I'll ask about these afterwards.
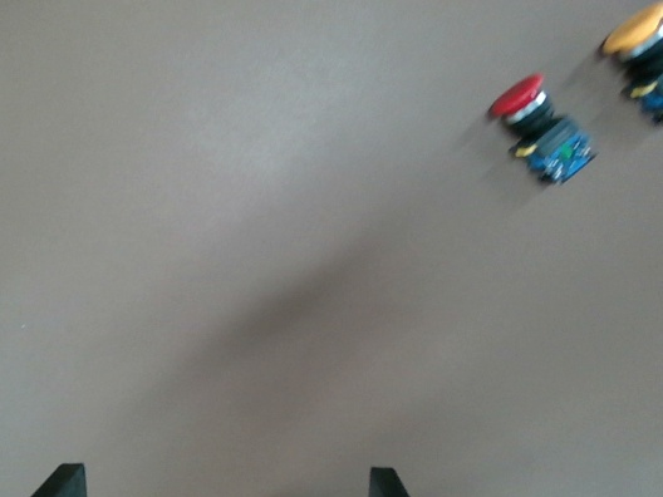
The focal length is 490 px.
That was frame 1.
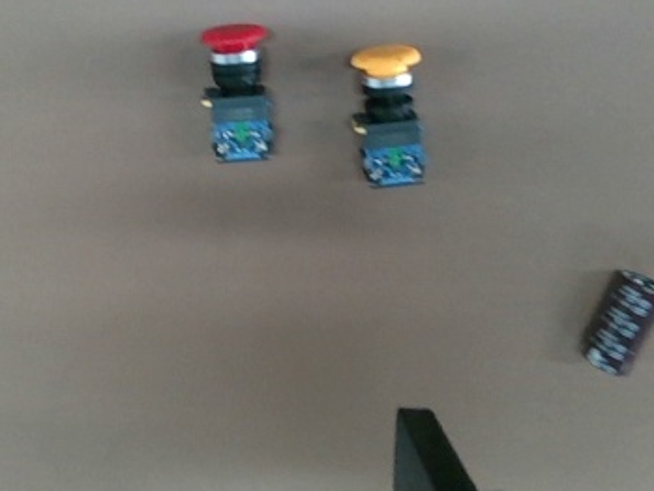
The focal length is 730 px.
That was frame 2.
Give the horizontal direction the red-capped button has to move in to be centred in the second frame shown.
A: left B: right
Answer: B: right
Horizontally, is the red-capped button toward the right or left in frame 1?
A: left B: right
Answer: B: right
